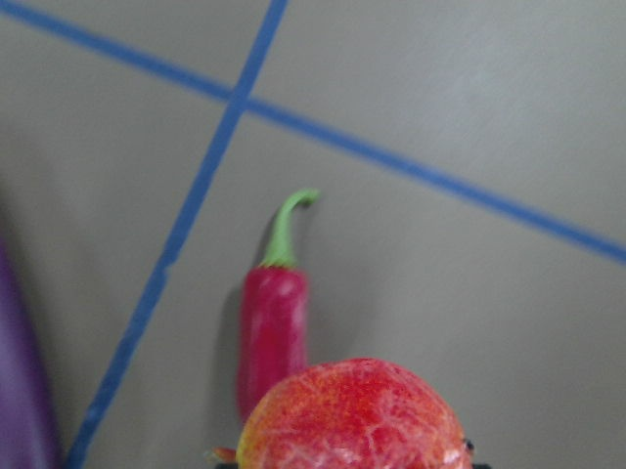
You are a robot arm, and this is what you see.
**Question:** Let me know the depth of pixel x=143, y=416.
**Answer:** Estimated at 23.8 cm.

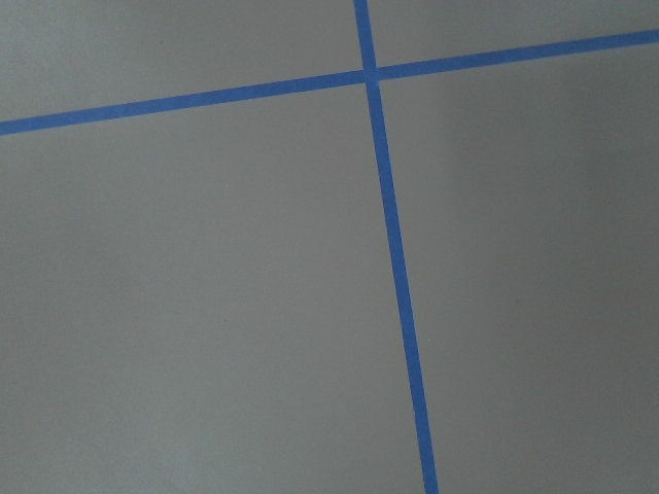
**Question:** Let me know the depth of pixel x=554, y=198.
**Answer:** Estimated at 36.8 cm.

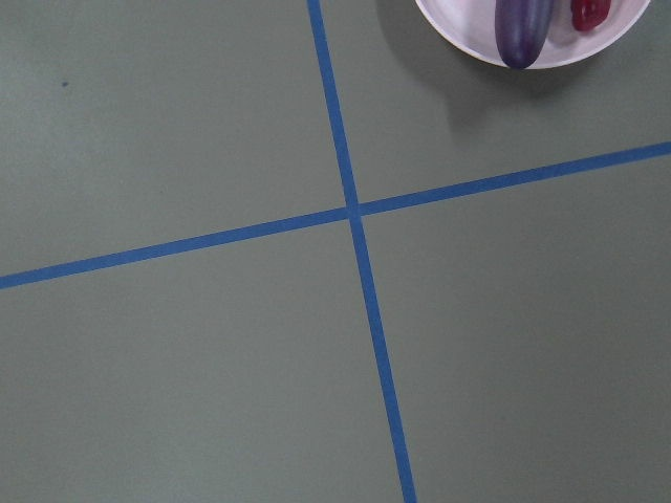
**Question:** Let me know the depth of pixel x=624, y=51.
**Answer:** Estimated at 39.5 cm.

